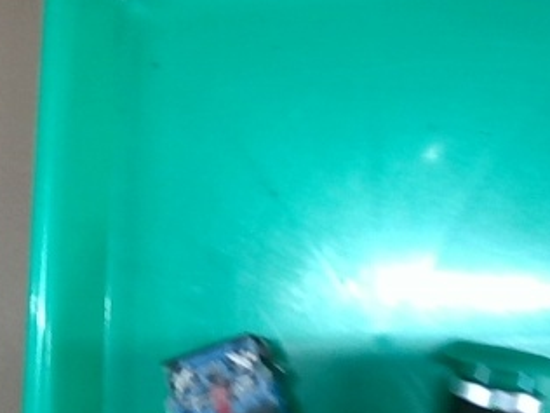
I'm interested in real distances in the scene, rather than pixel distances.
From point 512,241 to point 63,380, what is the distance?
0.170 meters

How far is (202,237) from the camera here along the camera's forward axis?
263mm

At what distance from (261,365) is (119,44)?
14.6cm

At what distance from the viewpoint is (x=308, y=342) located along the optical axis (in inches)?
9.78

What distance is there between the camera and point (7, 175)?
28.5cm

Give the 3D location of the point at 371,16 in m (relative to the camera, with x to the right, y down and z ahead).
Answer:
(0.039, -0.075, 0.267)

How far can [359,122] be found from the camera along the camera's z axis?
259 millimetres

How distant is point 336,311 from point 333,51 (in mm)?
102

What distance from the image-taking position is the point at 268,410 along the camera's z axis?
0.217 meters

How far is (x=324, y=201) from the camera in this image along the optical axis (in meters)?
0.257

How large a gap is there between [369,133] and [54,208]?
12.1 centimetres

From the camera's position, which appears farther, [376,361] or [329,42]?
[329,42]

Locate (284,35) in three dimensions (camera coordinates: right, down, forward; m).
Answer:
(0.004, -0.068, 0.272)

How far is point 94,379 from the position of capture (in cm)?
25.6

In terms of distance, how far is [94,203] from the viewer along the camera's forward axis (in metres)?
0.265

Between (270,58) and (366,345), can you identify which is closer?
(366,345)

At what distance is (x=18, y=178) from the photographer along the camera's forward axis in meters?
0.284

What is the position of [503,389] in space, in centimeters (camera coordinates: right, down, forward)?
(7.2, 5.8, 20.7)

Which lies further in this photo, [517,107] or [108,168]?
[108,168]

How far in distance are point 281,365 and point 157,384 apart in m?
0.048

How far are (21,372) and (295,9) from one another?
0.590ft
